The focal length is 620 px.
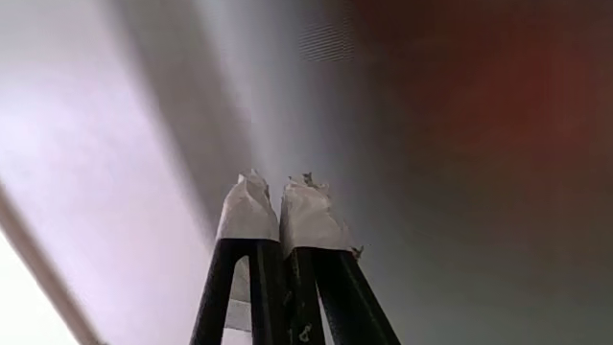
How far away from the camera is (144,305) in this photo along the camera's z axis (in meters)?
1.083

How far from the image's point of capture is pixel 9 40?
2.688 feet

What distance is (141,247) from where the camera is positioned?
39.07 inches

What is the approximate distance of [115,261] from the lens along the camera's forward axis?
3.385 feet

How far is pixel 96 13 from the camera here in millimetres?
756

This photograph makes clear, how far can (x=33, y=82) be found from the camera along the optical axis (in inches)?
33.47

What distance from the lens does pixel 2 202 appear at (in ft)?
3.377

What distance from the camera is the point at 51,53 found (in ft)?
2.667

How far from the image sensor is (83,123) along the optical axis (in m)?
0.866
